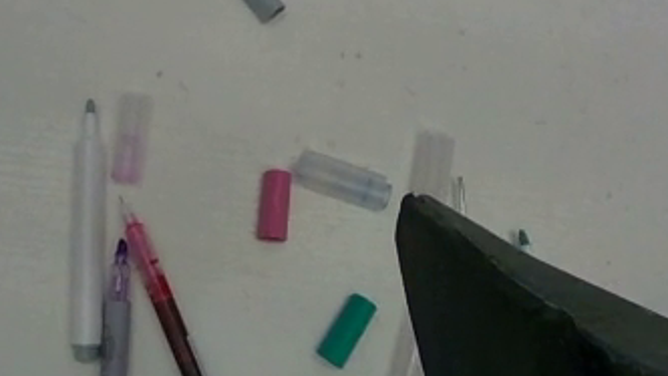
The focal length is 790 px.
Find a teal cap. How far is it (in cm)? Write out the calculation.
Location: (357, 312)
Edges: (328, 360), (366, 298)
Size in pixels = sqrt((366 - 328)**2 + (360 - 298)**2) = 73 px
Actual size ~ 3.0 cm
Distance from the camera = focal length * actual size / size in pixels = 790 * 3.0 / 73 = 32.5 cm
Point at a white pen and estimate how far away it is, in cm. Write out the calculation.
Location: (89, 151)
Edges: (84, 361), (92, 101)
Size in pixels = sqrt((92 - 84)**2 + (361 - 101)**2) = 260 px
Actual size ~ 11.0 cm
Distance from the camera = focal length * actual size / size in pixels = 790 * 11.0 / 260 = 33.4 cm
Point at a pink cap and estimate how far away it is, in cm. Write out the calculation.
Location: (276, 181)
Edges: (271, 240), (277, 170)
Size in pixels = sqrt((277 - 271)**2 + (240 - 170)**2) = 70 px
Actual size ~ 3.0 cm
Distance from the camera = focal length * actual size / size in pixels = 790 * 3.0 / 70 = 33.9 cm
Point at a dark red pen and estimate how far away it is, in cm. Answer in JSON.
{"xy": [137, 238], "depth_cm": 33.5}
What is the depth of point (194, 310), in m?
0.333
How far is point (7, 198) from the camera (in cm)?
34.1
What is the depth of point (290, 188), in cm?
34.9
